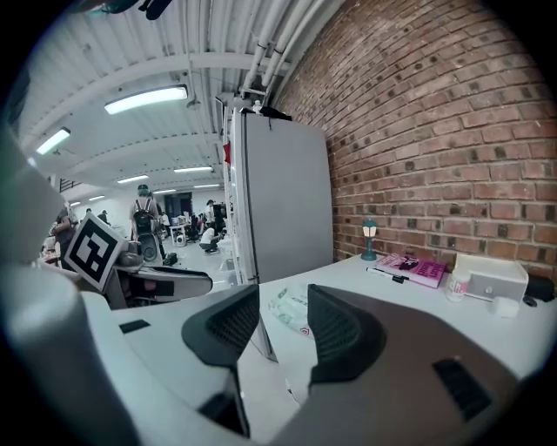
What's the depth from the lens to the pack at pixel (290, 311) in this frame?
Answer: 0.256 meters
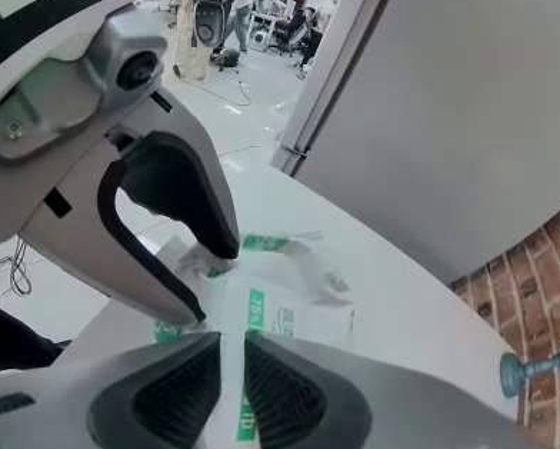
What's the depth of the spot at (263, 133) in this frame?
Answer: 1.852 meters
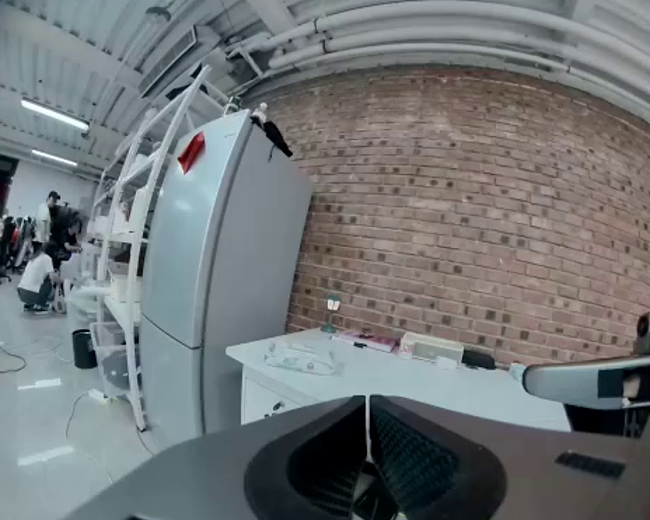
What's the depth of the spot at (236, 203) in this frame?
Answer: 0.765 meters
